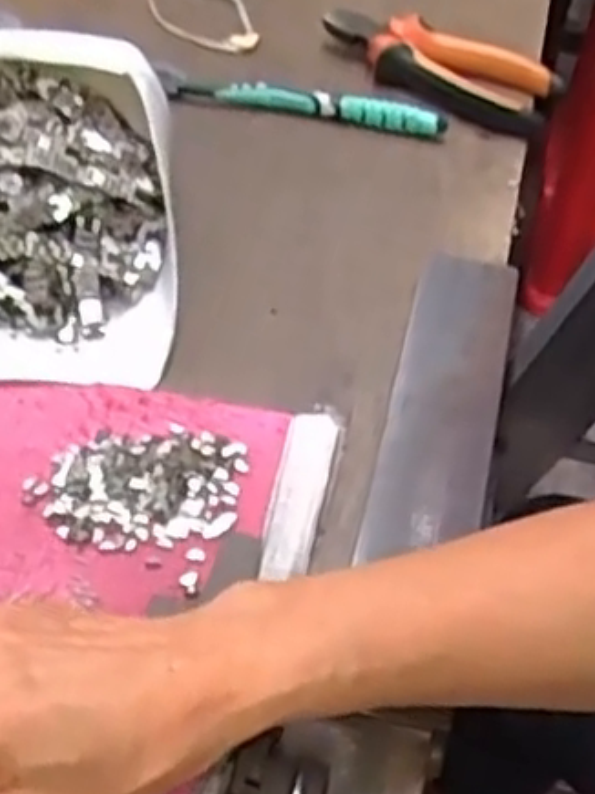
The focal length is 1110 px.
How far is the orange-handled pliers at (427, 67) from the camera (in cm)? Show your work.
Edge pixels: (322, 22), (542, 116)
Actual size across the line of sight ≈ 14.6 cm
Size in pixels = √((542 − 322)² + (116 − 22)²) = 239 px
Distance from the camera = focal length × actual size / size in pixels = 1110 × 14.6 / 239 = 67.8 cm
